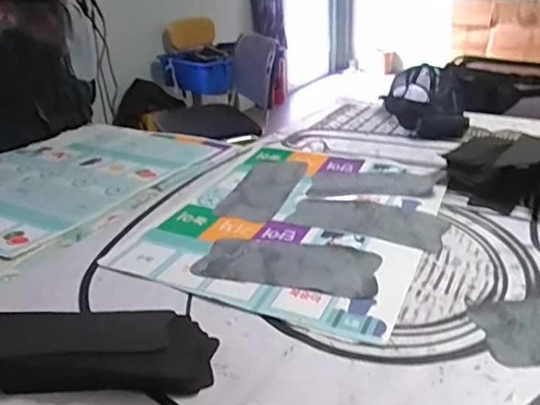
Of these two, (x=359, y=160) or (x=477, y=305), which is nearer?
(x=477, y=305)

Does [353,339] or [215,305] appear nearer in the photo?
[353,339]

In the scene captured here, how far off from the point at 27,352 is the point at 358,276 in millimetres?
361

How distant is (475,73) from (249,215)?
50.49 inches

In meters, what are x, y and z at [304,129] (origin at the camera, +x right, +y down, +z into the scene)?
(0.075, -0.157, 1.118)

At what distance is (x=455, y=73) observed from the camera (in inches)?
67.91

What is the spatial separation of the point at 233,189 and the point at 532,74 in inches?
50.59

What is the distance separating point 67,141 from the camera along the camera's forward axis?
1239 millimetres

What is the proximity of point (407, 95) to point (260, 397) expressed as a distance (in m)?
0.835

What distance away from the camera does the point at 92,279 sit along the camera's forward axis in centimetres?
66.1

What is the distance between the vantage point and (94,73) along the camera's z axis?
153.6 centimetres

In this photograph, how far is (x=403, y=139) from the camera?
1103mm

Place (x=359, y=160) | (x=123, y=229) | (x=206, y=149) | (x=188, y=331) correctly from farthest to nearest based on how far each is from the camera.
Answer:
1. (x=206, y=149)
2. (x=359, y=160)
3. (x=123, y=229)
4. (x=188, y=331)

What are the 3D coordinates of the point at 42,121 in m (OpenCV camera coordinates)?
(-0.488, -0.175, 1.152)

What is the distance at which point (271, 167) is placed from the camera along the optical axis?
3.087 feet

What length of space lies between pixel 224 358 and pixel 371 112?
87.1cm

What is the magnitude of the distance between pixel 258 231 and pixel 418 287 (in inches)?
9.55

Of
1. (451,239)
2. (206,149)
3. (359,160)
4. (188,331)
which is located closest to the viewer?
(188,331)

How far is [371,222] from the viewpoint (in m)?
0.736

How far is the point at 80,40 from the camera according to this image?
4.696 feet

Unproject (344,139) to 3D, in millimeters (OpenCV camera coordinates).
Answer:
(159, -134, 1096)

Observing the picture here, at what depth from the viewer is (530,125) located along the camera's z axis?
1.149 meters
